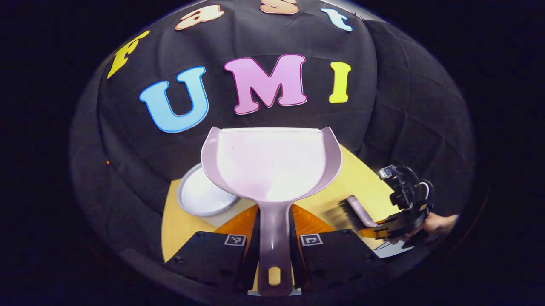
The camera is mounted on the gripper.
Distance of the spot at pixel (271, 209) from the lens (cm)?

~10.5 centimetres.

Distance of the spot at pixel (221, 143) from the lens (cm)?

~16.4 centimetres.

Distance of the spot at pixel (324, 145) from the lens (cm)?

~16.9 centimetres.

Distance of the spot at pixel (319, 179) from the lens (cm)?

~14.7 centimetres.

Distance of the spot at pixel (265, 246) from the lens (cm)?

~7.8 centimetres.

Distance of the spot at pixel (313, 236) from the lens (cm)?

~6.8 centimetres.

